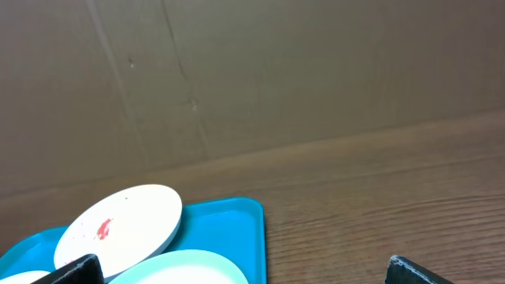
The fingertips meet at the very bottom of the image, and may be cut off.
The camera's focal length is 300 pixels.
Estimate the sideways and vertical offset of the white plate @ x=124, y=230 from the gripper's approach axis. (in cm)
left by 18.2, down by 21.0
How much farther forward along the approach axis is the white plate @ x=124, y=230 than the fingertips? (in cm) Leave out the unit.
29.4
